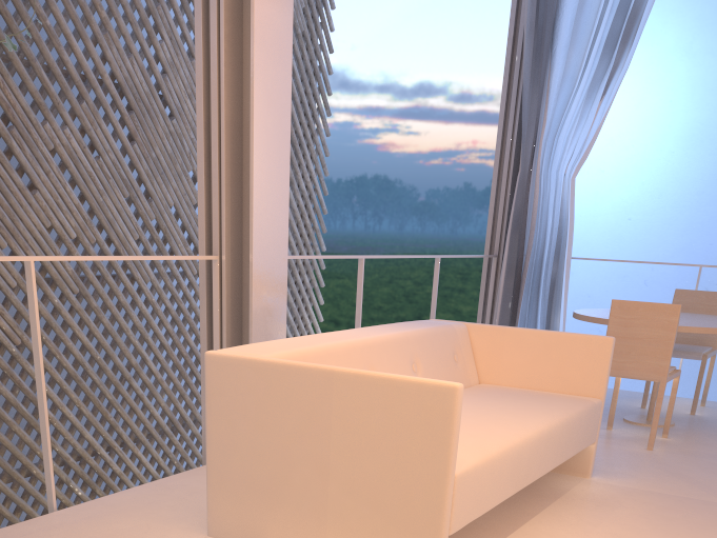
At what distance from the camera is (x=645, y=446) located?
2.65 meters

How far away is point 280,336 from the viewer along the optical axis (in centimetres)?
229

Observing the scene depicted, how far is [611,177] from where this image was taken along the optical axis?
9879 mm

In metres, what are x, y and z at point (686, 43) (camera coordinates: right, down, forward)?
(3.04, -1.90, 9.59)

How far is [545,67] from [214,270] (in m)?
1.97

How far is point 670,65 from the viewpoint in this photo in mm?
9660

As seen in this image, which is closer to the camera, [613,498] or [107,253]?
[613,498]

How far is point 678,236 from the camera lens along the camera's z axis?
953 centimetres

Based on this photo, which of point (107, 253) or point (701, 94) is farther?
point (701, 94)

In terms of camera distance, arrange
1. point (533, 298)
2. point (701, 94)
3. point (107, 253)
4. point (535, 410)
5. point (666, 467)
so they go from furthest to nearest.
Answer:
point (701, 94), point (107, 253), point (533, 298), point (666, 467), point (535, 410)

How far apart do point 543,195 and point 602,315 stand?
887mm

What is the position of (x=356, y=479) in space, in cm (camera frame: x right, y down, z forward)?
(0, 34, 147)

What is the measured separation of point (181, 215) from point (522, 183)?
182 centimetres

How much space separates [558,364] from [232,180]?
35.4 inches

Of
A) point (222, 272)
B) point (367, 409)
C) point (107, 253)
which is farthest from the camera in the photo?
point (107, 253)

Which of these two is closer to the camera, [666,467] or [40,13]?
[666,467]

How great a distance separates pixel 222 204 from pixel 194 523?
2.63ft

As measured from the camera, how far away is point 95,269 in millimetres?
4180

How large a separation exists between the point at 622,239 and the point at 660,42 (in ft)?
5.56

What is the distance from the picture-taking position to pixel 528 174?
377 cm

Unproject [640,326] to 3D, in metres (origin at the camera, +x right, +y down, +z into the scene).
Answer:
(0.81, 0.16, 2.63)

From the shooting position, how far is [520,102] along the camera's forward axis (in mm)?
3823

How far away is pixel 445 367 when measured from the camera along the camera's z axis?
7.26 ft
